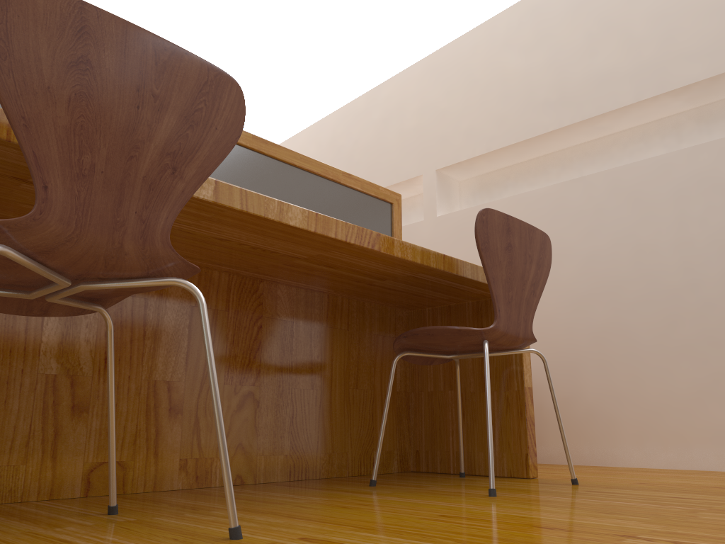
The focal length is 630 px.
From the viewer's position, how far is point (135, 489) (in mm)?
1440

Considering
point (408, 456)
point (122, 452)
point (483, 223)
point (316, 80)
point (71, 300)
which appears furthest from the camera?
point (316, 80)

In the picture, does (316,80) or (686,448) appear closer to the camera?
(686,448)

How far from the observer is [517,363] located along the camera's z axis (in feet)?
6.37

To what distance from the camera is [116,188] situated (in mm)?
838

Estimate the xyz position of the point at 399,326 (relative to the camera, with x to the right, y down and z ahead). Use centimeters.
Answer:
(13, 19, 223)

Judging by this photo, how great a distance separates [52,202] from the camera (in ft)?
2.56

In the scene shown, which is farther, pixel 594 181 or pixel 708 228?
pixel 594 181

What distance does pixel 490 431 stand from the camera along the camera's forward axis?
1.44 metres

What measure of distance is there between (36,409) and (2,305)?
404 mm

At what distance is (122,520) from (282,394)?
80 centimetres

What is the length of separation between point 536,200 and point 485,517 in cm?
204

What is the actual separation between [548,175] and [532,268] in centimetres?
154

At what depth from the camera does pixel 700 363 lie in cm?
228

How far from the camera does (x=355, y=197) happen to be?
7.36 feet

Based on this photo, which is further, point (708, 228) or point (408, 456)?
point (708, 228)

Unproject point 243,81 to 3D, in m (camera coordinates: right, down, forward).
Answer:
(-0.95, -1.52, 5.03)

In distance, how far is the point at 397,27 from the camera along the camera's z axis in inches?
153

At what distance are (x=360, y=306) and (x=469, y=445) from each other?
568 millimetres

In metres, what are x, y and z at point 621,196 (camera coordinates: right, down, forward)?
(1.07, -0.31, 2.60)

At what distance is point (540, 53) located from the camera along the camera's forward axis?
2993mm

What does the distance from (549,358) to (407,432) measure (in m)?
0.85

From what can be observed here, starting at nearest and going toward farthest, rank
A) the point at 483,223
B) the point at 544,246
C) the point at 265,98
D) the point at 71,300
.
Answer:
the point at 71,300 < the point at 483,223 < the point at 544,246 < the point at 265,98
